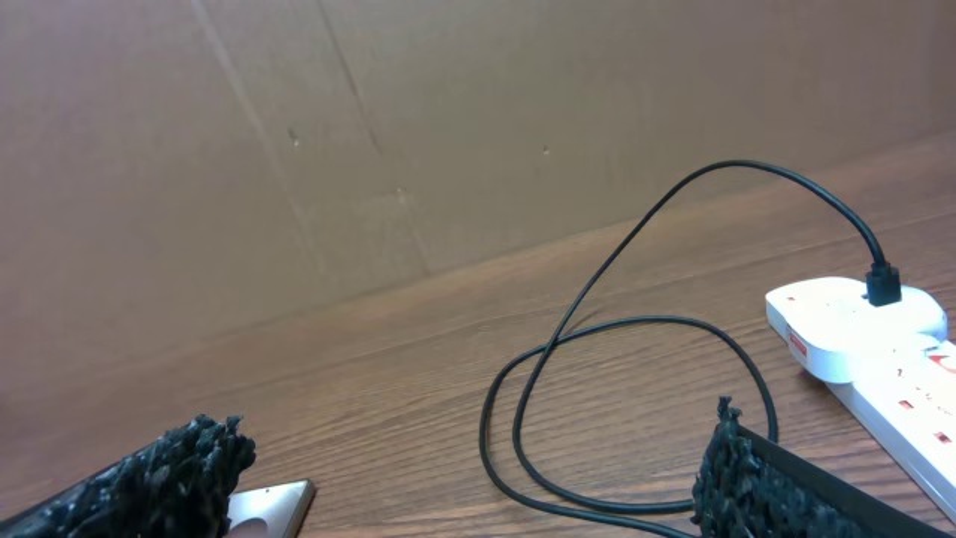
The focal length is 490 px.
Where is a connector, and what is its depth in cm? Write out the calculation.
Pixel: (885, 293)
Endpoints: (884, 263), (884, 304)
Span in the image = 304 - 263 = 41 px
Actual span ≈ 2.3 cm
Depth = focal length · actual span / span in the image = 490 · 2.3 / 41 = 27.5 cm
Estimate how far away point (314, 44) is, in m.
0.56
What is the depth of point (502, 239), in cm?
63.6
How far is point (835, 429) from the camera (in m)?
0.27
